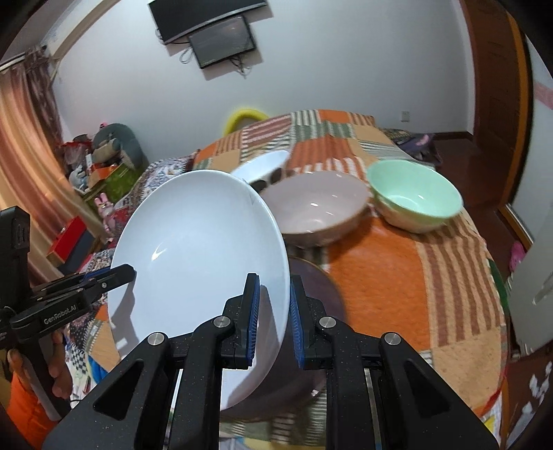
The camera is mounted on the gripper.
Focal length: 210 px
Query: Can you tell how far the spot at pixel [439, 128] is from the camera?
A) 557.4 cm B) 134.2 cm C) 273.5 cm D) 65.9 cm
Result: B
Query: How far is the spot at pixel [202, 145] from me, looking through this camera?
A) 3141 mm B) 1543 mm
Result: B
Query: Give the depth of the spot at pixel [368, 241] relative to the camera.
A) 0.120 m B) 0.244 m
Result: B
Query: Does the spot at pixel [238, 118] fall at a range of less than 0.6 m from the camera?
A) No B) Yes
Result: A
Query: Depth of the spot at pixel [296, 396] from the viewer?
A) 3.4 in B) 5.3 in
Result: B
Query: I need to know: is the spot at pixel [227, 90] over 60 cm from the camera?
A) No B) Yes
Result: B
